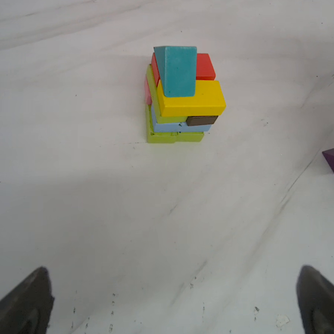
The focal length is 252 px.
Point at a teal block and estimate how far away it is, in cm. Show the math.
Pixel: (176, 71)
Opposite edges: (159, 71), (196, 71)
Span in the image = 196 - 159 = 37 px
Actual span ≈ 3.3 cm
Depth = focal length × actual span / span in the image = 252 × 3.3 / 37 = 22.5 cm
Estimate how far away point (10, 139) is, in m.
0.237
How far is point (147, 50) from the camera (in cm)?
33.3
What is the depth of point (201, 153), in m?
0.277
